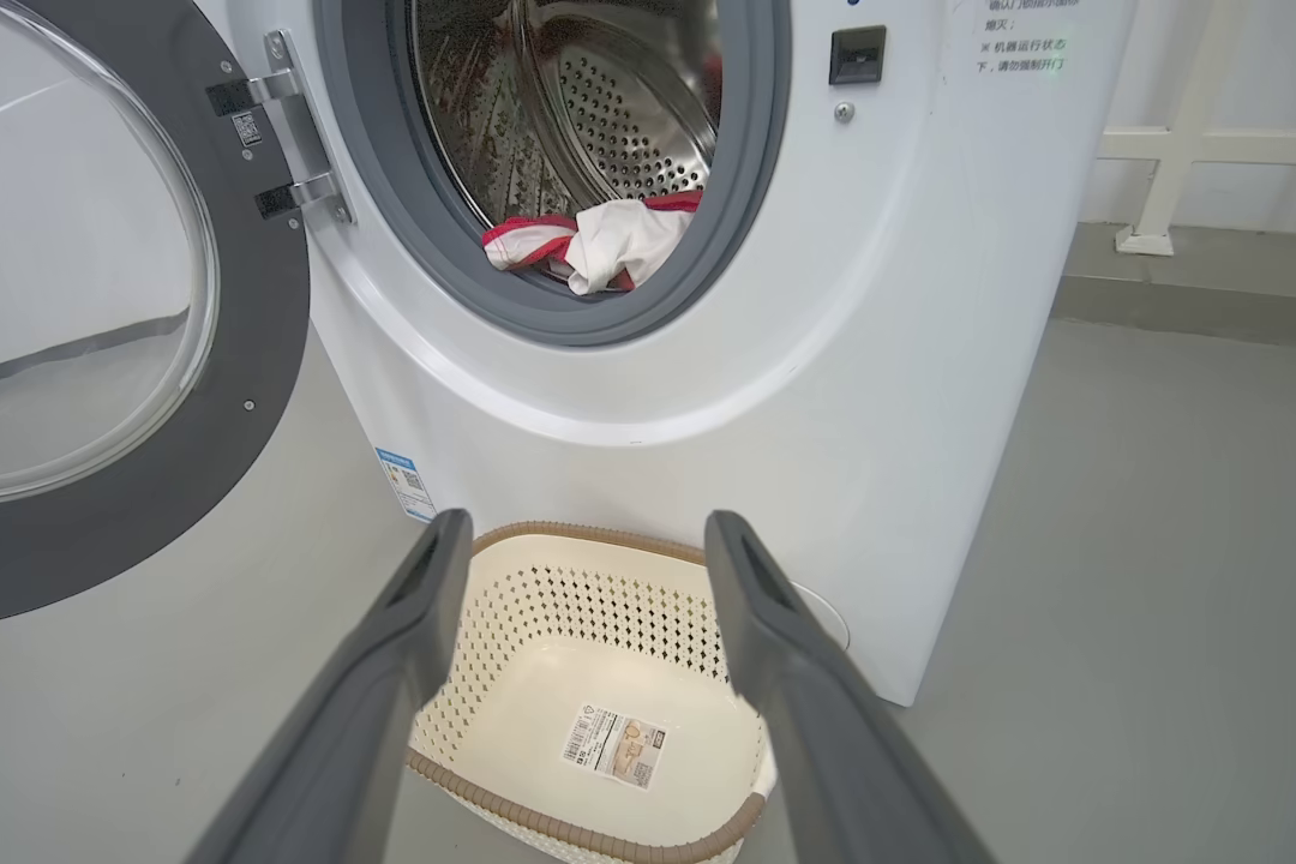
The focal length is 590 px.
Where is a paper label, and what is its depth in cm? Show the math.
Position in the image: (613, 745)
Endpoints: (572, 728), (658, 761)
Size in pixels = sqrt((658 - 572)^2 + (761 - 728)^2) = 92 px
True size ≈ 8.3 cm
Depth = focal length * true size / size in pixels = 590 * 8.3 / 92 = 53.2 cm
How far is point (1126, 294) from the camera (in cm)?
82.2
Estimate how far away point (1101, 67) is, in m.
0.201
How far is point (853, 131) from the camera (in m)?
0.267
